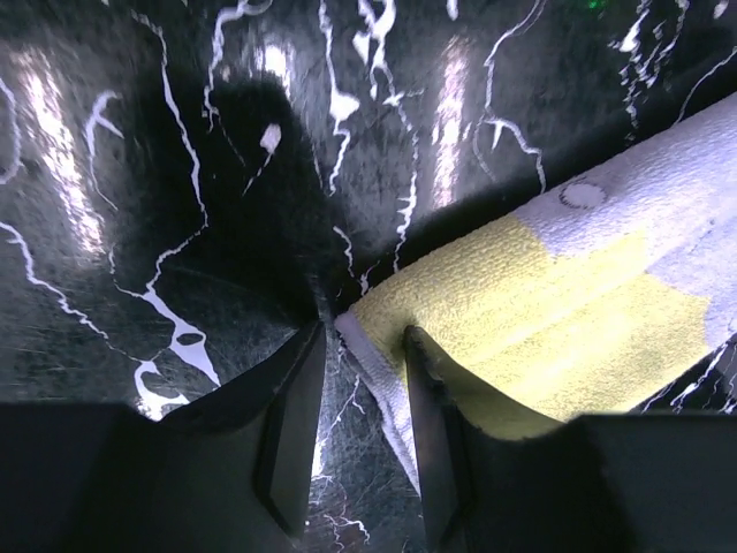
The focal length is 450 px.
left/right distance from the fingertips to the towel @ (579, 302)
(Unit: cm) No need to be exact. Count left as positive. -8
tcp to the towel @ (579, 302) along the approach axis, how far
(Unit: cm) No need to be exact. 2
